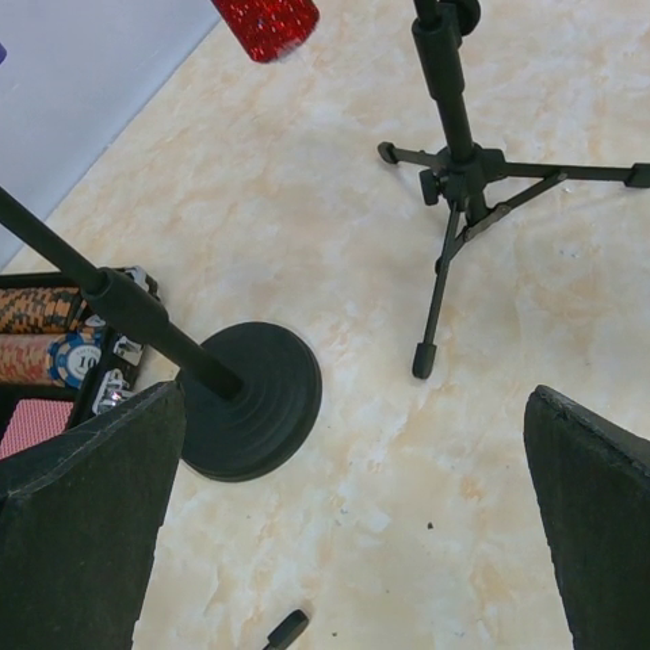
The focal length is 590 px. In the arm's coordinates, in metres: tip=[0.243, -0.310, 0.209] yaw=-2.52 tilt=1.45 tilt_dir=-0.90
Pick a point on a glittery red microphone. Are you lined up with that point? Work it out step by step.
Glittery red microphone: at (264, 27)
Spot straight below the gripper: (480, 552)
Error right in the picture ~ -0.041 m
Error up in the picture ~ 0.192 m
Picture right, in the arm's axes = (cos(yaw), sin(yaw)) = (cos(-2.52), sin(-2.52)) = (-0.813, -0.582)
Picture up, in the arm's axes = (-sin(yaw), cos(yaw)) = (0.582, -0.813)
Move = error right * picture right + error up * picture up = -0.041 * (-0.813, -0.582) + 0.192 * (0.582, -0.813) = (0.145, -0.132) m
New position = tip + move = (0.243, -0.310) + (0.145, -0.132) = (0.388, -0.442) m
Length of the move = sqrt(0.145**2 + (-0.132)**2) = 0.196 m
Lined up (within 0.02 m)? 0.196 >= 0.02, so no
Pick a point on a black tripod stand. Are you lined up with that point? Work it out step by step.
Black tripod stand: at (463, 168)
Spot straight below the gripper: (480, 552)
Error right in the picture ~ 0.027 m (measured in the arm's xy plane; from this camera angle, the point appears left of the landing spot)
Error up in the picture ~ 0.192 m
Picture right, in the arm's axes = (cos(yaw), sin(yaw)) = (cos(-2.52), sin(-2.52)) = (-0.813, -0.582)
Picture up, in the arm's axes = (-sin(yaw), cos(yaw)) = (0.582, -0.813)
Move = error right * picture right + error up * picture up = 0.027 * (-0.813, -0.582) + 0.192 * (0.582, -0.813) = (0.090, -0.172) m
New position = tip + move = (0.243, -0.310) + (0.090, -0.172) = (0.333, -0.482) m
Length of the move = sqrt(0.090**2 + (-0.172)**2) = 0.194 m
Lined up (within 0.02 m)? 0.194 >= 0.02, so no
